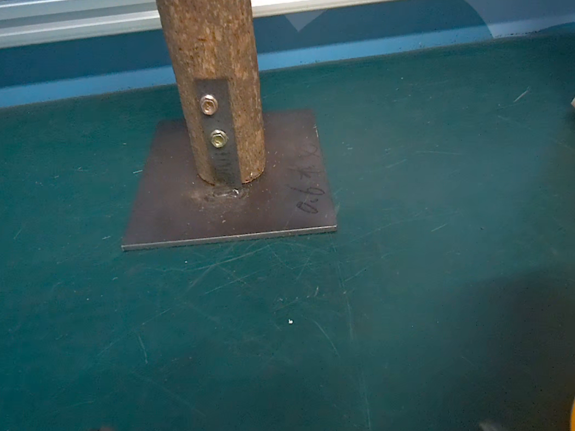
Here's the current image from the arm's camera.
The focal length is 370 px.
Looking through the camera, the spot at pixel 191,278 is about 8.6 inches away.
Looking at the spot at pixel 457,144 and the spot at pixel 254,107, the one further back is the spot at pixel 457,144.
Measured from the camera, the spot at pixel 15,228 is 10.0 inches away.
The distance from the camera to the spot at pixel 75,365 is 7.5 inches.
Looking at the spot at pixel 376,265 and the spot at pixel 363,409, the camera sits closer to the spot at pixel 363,409.
